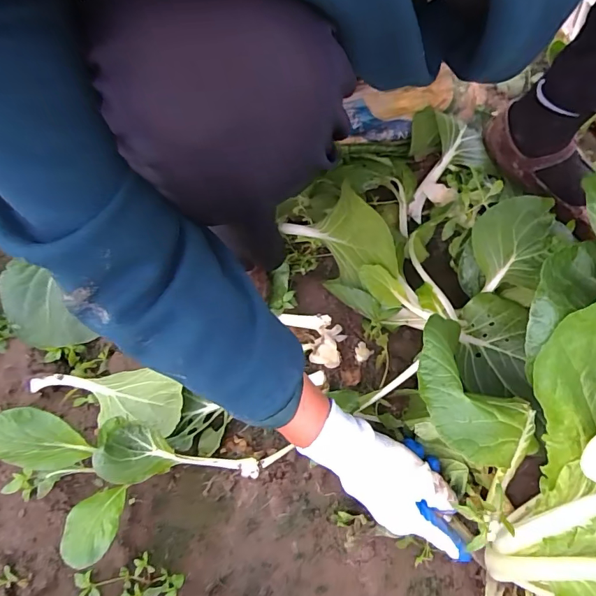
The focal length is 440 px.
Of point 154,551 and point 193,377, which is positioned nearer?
point 193,377

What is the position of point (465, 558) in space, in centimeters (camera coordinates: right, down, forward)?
(15.9, 24.7, 38.1)

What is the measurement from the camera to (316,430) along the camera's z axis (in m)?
0.351

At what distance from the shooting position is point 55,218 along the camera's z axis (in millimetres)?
260

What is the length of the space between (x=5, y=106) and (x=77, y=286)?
9.5 cm

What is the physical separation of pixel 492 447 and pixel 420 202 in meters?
0.362

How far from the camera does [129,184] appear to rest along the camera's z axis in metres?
0.259

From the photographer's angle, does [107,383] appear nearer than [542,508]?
No

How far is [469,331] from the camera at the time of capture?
449mm

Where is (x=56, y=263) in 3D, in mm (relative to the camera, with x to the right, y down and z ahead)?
(-126, -17, 266)

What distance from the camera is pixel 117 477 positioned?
1.384 ft

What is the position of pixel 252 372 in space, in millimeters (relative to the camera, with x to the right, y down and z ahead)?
(-29, 55, 324)

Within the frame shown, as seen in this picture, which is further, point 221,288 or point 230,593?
point 230,593

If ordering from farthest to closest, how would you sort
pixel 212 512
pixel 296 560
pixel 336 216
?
pixel 336 216
pixel 212 512
pixel 296 560

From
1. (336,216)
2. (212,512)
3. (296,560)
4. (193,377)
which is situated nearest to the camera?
(193,377)

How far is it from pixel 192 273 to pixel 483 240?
315 mm

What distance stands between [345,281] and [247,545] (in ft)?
1.038

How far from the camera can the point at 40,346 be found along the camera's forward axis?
22.62 inches

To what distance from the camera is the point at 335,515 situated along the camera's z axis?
1.445 feet

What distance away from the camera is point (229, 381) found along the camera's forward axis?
0.321m

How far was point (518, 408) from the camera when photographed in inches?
13.58

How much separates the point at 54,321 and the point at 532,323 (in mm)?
550

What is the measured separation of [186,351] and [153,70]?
17.2 cm
